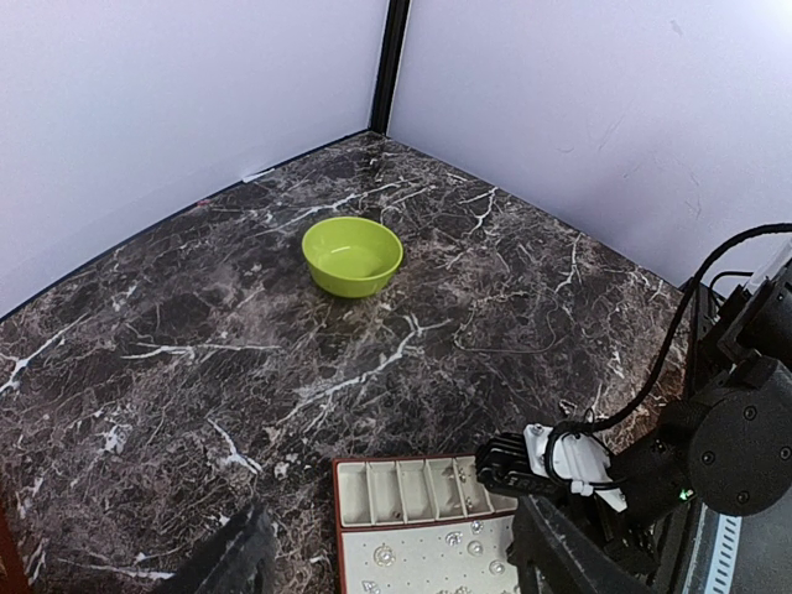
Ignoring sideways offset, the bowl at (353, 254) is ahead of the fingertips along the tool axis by 0.434 meters.
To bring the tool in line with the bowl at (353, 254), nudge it left.
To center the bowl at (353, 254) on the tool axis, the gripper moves 0.045 meters to the left and 0.074 meters down.
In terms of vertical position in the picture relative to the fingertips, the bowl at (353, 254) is further up.
